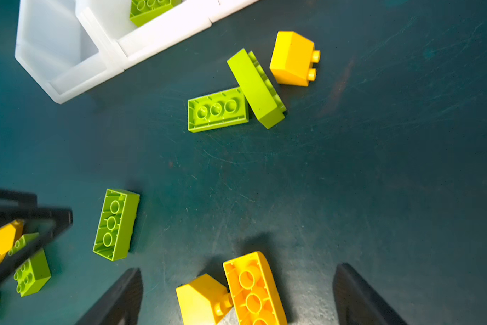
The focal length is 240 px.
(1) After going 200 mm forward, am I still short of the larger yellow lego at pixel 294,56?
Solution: No.
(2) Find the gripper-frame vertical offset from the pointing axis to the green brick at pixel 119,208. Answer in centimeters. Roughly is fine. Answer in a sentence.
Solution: For the arm to point straight at the green brick at pixel 119,208, its up/down shift in the tool frame is 8 cm down.
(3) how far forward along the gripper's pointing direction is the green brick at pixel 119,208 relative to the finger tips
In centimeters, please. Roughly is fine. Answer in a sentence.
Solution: Depth-wise, along the approach, the green brick at pixel 119,208 lies in front of the fingers by 14 cm.
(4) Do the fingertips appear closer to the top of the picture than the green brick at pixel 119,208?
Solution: No.
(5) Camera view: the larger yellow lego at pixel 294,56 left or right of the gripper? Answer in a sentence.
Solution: Compared with the jaws, the larger yellow lego at pixel 294,56 is off to the right.
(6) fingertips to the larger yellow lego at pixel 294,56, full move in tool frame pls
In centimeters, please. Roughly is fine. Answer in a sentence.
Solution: The TCP reaches the larger yellow lego at pixel 294,56 after a tool-frame translation of 5 cm right, 6 cm up and 15 cm forward.
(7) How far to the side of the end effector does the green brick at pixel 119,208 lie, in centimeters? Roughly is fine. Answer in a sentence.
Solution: The arm's lateral step to align the jaws with the green brick at pixel 119,208 is 12 cm left.
